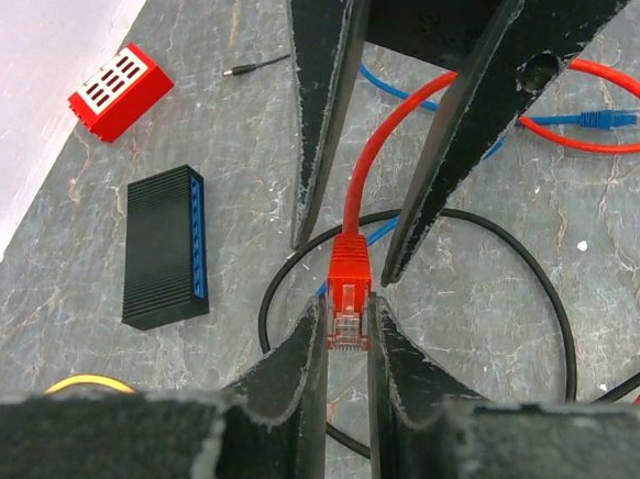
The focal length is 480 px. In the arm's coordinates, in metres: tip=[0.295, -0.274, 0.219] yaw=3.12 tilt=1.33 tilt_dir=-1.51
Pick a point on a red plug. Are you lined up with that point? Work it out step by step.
Red plug: pixel (350, 266)
Spot straight below the gripper: (349, 307)
Error right in the picture: about 0.003 m
Error up in the picture: about 0.010 m
Picture right, in the arm's axes = (cos(yaw), sin(yaw)) = (cos(3.12), sin(3.12)) = (-1.000, 0.022)
Picture up, in the arm's axes = (-sin(yaw), cos(yaw)) = (-0.022, -1.000)
Move = error right * picture right + error up * picture up = 0.003 * (-1.000, 0.022) + 0.010 * (-0.022, -1.000) = (-0.003, -0.010) m
Target = tip + move = (0.295, -0.274) + (-0.003, -0.010) = (0.292, -0.284) m
Length of the move = sqrt((-0.003)^2 + (-0.010)^2) = 0.010 m
Lined up (within 0.02 m)? 0.010 < 0.02, so yes
